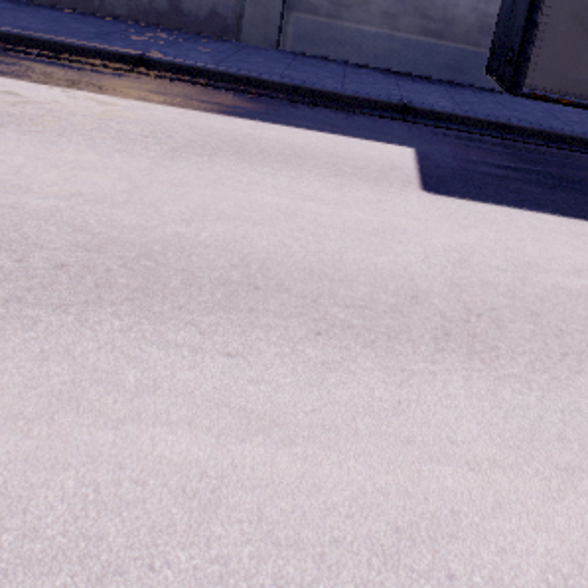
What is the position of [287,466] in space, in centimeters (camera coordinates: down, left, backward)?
(85, 0, -357)

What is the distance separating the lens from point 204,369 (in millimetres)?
4217

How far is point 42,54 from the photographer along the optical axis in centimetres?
1164

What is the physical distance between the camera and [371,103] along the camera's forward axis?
11.8 metres

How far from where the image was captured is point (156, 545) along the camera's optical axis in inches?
123

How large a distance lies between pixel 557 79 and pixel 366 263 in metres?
5.21

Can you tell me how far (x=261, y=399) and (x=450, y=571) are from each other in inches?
56.6

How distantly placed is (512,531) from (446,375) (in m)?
1.26

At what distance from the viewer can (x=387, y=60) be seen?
51.5ft

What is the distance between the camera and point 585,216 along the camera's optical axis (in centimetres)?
790

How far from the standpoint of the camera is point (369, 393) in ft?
13.6

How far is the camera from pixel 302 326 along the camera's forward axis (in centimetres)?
476

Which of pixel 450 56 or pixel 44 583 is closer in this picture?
pixel 44 583

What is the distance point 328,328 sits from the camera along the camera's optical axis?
15.7 ft

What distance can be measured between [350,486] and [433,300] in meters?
2.21

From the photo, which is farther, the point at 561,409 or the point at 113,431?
the point at 561,409

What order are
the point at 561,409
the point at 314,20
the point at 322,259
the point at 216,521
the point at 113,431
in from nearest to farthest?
the point at 216,521 → the point at 113,431 → the point at 561,409 → the point at 322,259 → the point at 314,20

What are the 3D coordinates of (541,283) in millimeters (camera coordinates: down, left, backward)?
(-95, -2391, -5878)

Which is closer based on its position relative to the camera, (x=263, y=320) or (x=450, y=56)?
(x=263, y=320)

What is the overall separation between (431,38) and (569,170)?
7.12m

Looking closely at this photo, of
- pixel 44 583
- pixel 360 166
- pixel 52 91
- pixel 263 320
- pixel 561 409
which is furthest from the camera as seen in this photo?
pixel 52 91

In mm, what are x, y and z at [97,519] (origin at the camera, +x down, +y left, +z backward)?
(926, 801, -3226)

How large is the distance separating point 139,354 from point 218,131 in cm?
543
